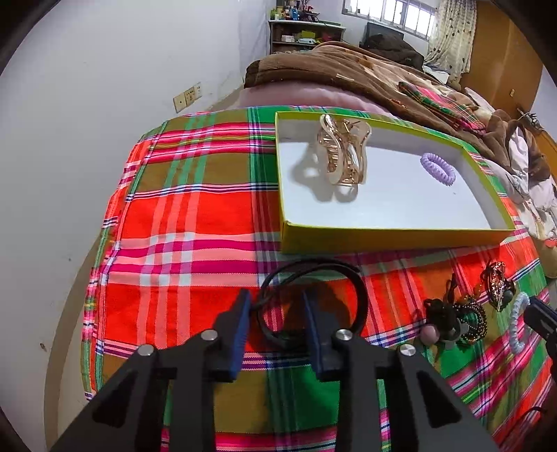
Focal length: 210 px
How far is pixel (332, 394) from where the picture was taken? A rough figure will do. Answer in a sentence. The camera's distance to pixel (332, 394) comes out to 98 millimeters.
Estimate the camera's range to pixel (179, 196). A rough figure will do. Answer in a sentence. From the viewpoint of this photo, pixel (179, 196) is 168 millimeters away.
What's the range from the camera to pixel (188, 336)? A rough figure will do. Answer in a sentence. The camera's distance to pixel (188, 336) comes out to 111 millimeters.
What's the depth to pixel (151, 318)? A rough figure will do. Answer in a sentence. The scene depth at pixel (151, 318) is 114 millimeters.
Say the depth of pixel (171, 205). A rough figure will do. Answer in a sentence. The camera's distance to pixel (171, 205) comes out to 162 millimeters.
